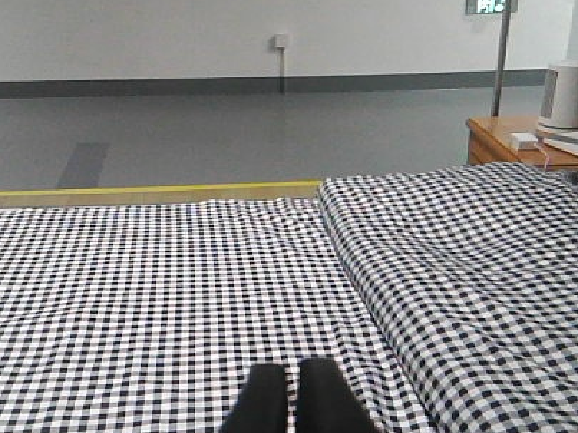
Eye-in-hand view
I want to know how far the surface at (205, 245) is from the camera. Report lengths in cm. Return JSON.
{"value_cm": 123.6}
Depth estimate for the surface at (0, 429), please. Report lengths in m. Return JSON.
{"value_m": 0.789}
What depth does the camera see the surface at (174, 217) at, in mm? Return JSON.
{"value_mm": 1369}
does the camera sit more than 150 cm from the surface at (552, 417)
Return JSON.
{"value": false}
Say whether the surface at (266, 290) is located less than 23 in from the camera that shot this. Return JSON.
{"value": false}
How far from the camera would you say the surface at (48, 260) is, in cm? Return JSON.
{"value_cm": 119.3}
